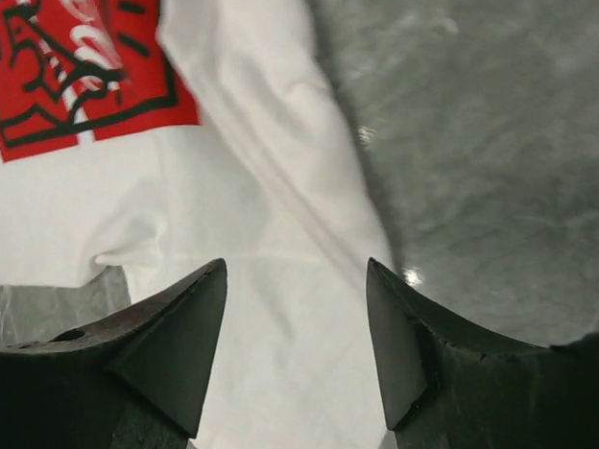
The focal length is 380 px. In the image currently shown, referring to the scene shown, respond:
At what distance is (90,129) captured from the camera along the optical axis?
0.930 ft

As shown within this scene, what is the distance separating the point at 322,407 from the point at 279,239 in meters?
0.115

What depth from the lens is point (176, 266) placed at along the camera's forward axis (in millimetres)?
261

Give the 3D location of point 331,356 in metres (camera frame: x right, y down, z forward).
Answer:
(0.020, 0.083, 0.237)

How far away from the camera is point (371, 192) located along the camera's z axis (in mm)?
205

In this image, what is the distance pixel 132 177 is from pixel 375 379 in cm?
21.7

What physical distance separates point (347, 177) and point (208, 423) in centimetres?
22.6

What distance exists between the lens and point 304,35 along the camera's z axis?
0.198m

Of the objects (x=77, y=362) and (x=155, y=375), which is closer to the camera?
(x=77, y=362)

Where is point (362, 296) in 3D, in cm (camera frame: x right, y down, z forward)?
(3.7, 4.2, 21.9)

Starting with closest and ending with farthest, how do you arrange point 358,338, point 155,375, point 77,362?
1. point 77,362
2. point 155,375
3. point 358,338

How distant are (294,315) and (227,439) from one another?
131 mm

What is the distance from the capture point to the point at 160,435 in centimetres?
8.6

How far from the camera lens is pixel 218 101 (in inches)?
8.38

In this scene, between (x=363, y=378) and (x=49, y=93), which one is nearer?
(x=363, y=378)

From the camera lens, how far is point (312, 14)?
0.655ft

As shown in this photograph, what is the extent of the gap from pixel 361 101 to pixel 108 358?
0.566 feet

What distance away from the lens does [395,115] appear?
0.192 meters

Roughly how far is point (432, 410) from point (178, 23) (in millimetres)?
216

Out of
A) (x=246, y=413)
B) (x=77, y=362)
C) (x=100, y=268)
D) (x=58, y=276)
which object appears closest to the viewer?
(x=77, y=362)

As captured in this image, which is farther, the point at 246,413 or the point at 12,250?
the point at 12,250

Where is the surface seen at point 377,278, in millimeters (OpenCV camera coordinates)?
(25, 18, 122)

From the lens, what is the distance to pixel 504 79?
16.8 cm
